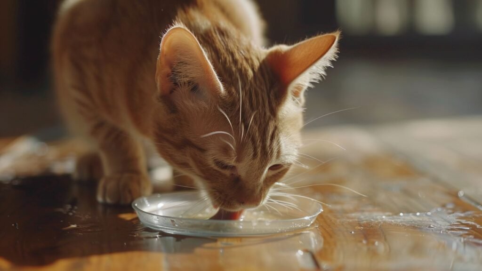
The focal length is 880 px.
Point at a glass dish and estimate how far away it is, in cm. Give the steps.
Position in the image: (201, 210)
Opposite edges: (138, 214), (316, 217)
Span in pixels = sqrt((316 - 138)^2 + (217 - 214)^2) = 178 px
Actual span ≈ 12.3 cm
Distance = focal length * actual span / span in pixels = 880 * 12.3 / 178 = 60.8 cm
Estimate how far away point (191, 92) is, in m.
0.601
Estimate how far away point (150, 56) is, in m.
0.662
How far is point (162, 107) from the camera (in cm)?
61.6
